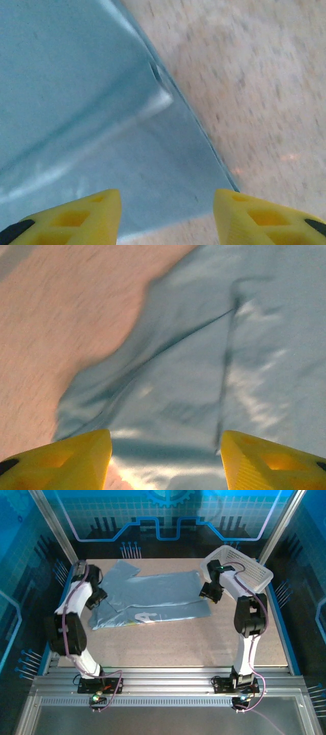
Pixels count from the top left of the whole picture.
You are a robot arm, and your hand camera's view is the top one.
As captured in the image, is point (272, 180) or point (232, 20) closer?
point (232, 20)

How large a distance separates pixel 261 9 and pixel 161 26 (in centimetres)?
5.8

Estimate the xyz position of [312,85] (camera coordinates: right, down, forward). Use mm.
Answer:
(91, -24, 121)

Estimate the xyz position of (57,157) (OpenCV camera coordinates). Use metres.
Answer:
(-0.096, 0.029, 0.179)

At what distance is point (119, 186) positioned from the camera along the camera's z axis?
17.8 cm

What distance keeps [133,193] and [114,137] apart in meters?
0.055

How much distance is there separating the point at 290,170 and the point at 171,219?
0.354 feet

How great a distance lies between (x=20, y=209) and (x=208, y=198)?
201 millimetres

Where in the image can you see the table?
[264, 76]

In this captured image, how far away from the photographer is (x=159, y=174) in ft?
0.543

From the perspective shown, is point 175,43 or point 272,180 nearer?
point 175,43

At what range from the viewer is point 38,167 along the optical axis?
0.616ft

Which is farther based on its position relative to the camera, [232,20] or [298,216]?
[232,20]

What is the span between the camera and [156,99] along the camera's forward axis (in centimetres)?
14.3

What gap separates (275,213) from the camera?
0.223 feet

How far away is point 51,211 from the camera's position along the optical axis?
0.069m

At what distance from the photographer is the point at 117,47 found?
0.134 m

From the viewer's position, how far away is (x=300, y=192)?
0.149 m
